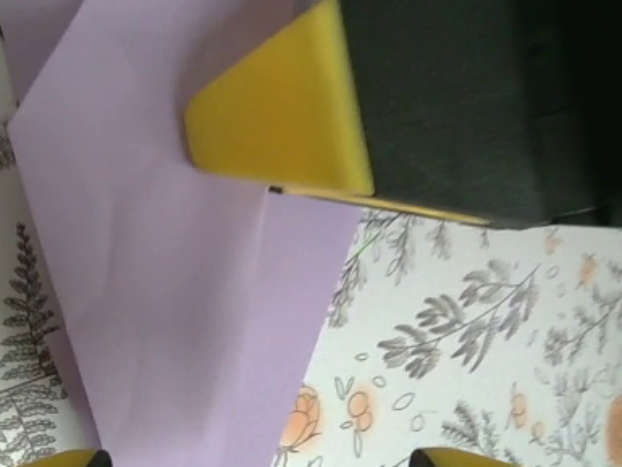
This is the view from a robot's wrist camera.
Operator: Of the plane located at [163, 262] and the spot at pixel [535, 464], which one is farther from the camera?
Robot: the spot at pixel [535, 464]
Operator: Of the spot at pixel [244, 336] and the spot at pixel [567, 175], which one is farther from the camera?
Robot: the spot at pixel [244, 336]
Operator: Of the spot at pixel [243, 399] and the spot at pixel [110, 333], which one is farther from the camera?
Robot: the spot at pixel [243, 399]
